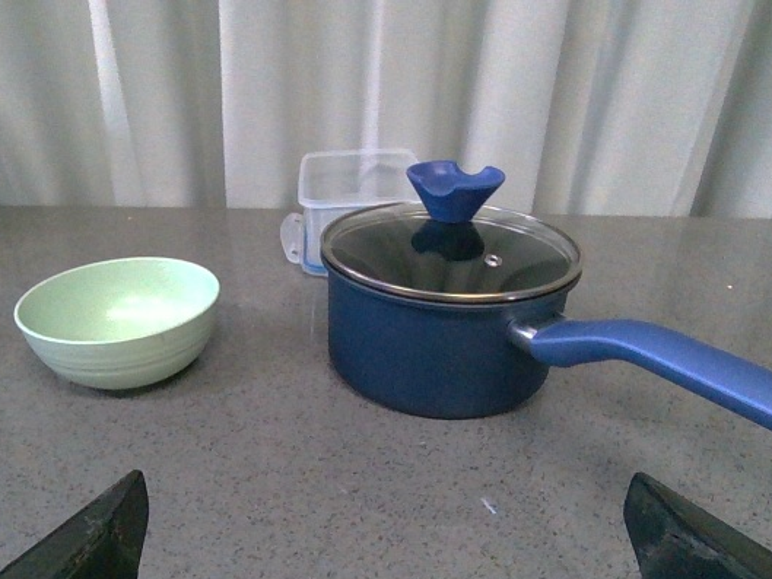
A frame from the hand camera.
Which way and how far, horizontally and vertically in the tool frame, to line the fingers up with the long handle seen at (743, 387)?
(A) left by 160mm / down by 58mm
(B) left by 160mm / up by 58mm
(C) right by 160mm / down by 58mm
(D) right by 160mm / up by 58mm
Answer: C
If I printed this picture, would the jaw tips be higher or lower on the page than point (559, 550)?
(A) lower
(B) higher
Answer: B
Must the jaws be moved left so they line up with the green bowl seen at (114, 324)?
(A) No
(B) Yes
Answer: B
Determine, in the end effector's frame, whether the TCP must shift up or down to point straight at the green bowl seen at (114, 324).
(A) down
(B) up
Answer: A
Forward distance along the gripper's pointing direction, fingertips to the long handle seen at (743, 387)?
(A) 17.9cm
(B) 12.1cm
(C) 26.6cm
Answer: B
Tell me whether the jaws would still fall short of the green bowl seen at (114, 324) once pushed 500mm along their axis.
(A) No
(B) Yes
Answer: A
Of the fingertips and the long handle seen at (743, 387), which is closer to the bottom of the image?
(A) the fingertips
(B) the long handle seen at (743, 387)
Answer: A
